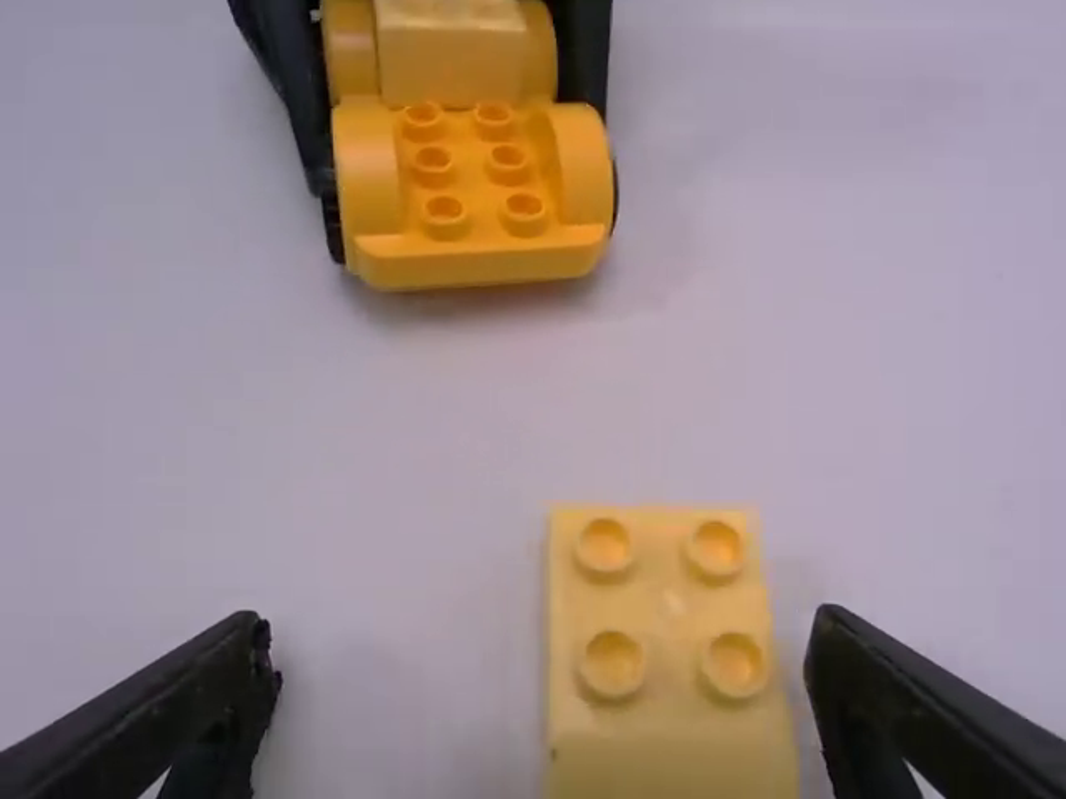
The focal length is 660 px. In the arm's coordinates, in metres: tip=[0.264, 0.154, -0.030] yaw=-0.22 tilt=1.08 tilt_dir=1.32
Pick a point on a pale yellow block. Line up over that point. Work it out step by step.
Pale yellow block: pixel (675, 651)
Going straight down, the gripper lands at: (539, 646)
Error right in the picture ≈ 0.018 m
Error up in the picture ≈ -0.002 m
Picture right, in the arm's axes = (cos(yaw), sin(yaw)) = (cos(-0.22), sin(-0.22)) = (0.976, -0.218)
Picture up, in the arm's axes = (-sin(yaw), cos(yaw)) = (0.218, 0.976)
Move = error right × picture right + error up × picture up = 0.018 × (0.976, -0.218) + (-0.002) × (0.218, 0.976) = (0.017, -0.006) m
Goal = tip + move = (0.264, 0.154) + (0.017, -0.006) = (0.281, 0.148) m
Distance to move = √(0.017² + (-0.006)²) = 0.018 m
Lined up already (within 0.02 m)? 0.018 < 0.02, so yes
